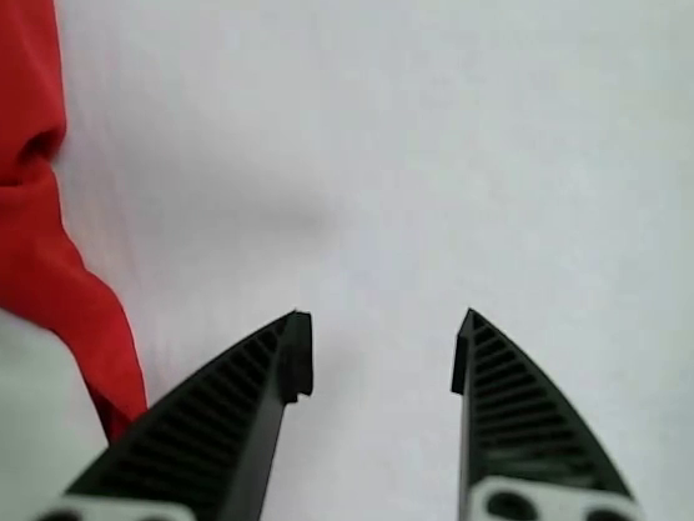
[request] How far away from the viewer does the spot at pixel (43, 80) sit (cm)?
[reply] 13.7 centimetres
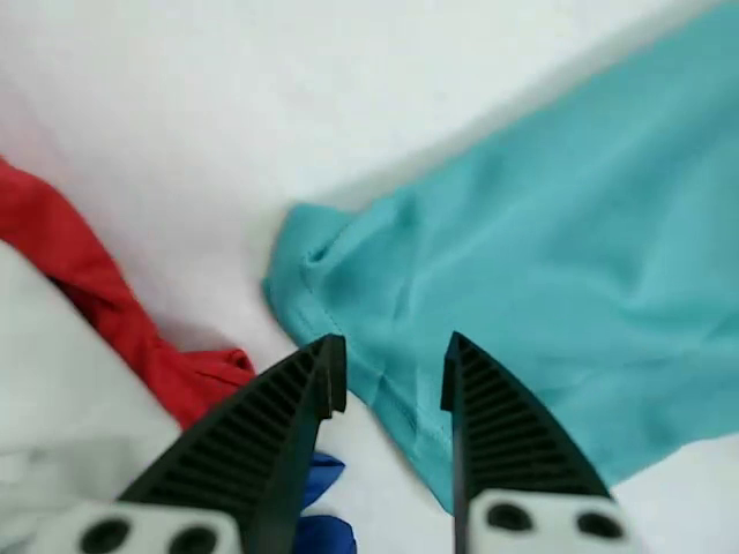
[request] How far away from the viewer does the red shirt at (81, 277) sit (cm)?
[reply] 14.6 centimetres
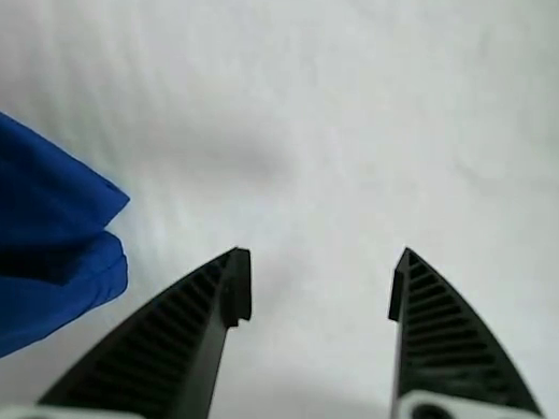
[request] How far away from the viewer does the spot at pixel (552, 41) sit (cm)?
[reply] 14.3 centimetres
